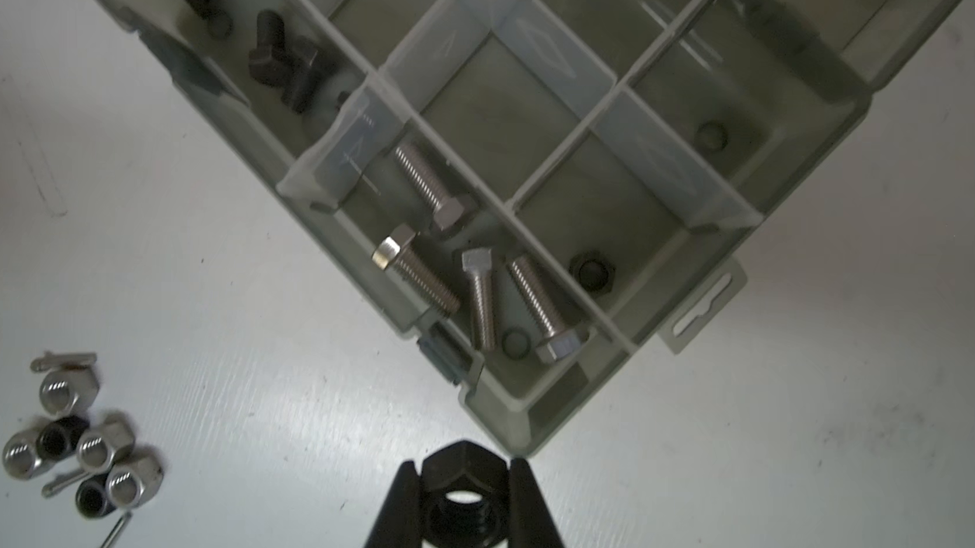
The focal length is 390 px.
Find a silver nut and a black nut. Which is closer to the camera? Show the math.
Silver nut: pixel (107, 444), depth ≈ 22.2 cm
Black nut: pixel (464, 526), depth ≈ 9.3 cm
Depths: 9.3 < 22.2
Closer to the camera: black nut
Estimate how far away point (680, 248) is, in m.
0.197
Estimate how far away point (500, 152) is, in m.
0.211
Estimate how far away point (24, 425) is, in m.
0.240
